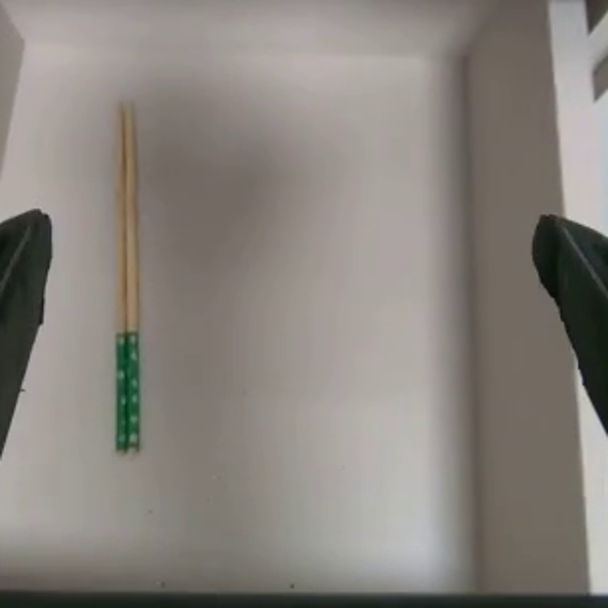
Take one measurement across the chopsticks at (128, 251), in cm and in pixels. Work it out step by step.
Real size ≈ 21.9 cm
Edges: (128, 104), (128, 452)
Size in pixels = 452 − 104 = 348 px
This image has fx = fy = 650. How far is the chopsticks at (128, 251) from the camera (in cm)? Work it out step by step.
Depth = focal length × real size ÷ size in pixels = 650 × 21.9 ÷ 348 = 40.9 cm
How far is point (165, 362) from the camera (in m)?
0.395
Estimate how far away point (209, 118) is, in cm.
42.0
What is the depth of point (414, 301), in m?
0.386
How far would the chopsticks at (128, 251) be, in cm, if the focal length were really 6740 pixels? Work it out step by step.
Depth = focal length × real size ÷ size in pixels = 6740 × 21.9 ÷ 348 = 424.2 cm
